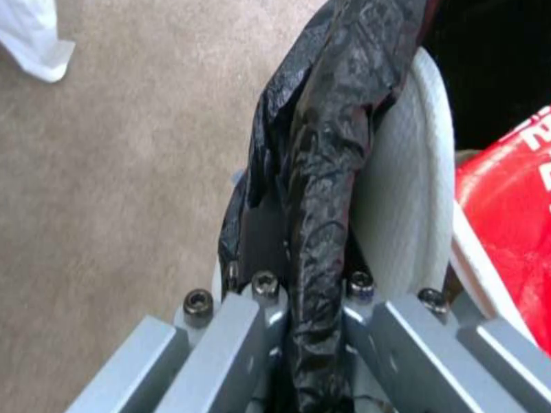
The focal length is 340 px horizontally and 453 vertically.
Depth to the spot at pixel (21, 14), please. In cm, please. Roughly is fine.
I'd say 41 centimetres.
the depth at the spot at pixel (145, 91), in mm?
Somewhere near 567 millimetres.
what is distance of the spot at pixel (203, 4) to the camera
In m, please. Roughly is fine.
0.72 metres from the camera.
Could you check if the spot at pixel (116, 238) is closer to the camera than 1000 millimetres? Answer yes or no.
yes
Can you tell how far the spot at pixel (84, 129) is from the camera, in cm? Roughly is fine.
Its depth is about 50 centimetres.
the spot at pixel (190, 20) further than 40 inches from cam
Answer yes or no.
no
